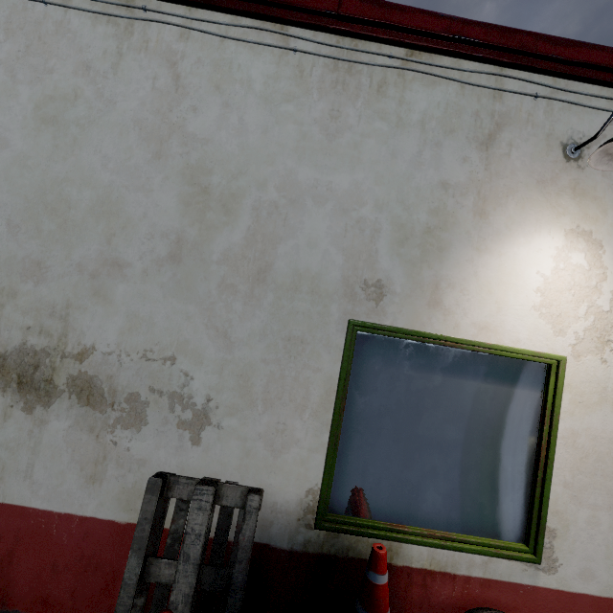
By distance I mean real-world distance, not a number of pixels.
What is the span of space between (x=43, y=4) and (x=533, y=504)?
550 cm

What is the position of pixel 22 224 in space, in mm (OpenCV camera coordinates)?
(-2172, -626, 2344)

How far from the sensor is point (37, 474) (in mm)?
2260

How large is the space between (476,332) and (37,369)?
3.36 metres

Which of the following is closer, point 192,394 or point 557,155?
point 192,394

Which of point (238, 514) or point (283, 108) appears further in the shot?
point (283, 108)

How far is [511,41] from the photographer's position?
2.45m

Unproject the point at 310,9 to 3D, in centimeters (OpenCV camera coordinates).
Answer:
(3, -234, 241)

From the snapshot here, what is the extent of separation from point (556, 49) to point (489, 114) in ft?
2.32

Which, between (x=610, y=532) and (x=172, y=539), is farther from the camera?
(x=610, y=532)

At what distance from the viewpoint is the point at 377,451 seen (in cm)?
239

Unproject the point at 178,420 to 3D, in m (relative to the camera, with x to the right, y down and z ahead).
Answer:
(-0.96, 0.86, 2.31)

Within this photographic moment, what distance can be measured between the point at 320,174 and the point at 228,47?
1271 mm

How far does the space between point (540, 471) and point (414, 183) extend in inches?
96.9

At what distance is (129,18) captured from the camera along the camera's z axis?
2.44m

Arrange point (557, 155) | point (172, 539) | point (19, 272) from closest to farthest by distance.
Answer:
point (172, 539) → point (19, 272) → point (557, 155)

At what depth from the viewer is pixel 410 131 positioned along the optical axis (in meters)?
2.47

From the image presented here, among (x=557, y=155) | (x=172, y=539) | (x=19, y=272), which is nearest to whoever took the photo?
(x=172, y=539)

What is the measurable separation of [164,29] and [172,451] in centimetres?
331

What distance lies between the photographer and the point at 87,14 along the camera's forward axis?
2438 millimetres

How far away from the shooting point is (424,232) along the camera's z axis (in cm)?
244

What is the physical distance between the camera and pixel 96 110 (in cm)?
240

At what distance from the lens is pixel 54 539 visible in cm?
224
